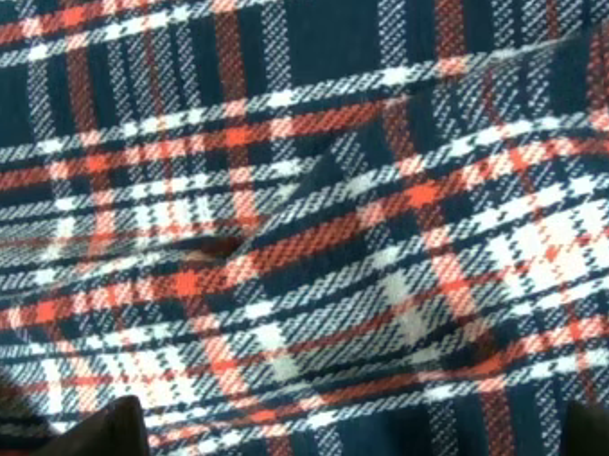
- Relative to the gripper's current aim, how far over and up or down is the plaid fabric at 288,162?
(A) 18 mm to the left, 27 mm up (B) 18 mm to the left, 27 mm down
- A
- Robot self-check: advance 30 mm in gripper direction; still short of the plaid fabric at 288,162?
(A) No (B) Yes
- B
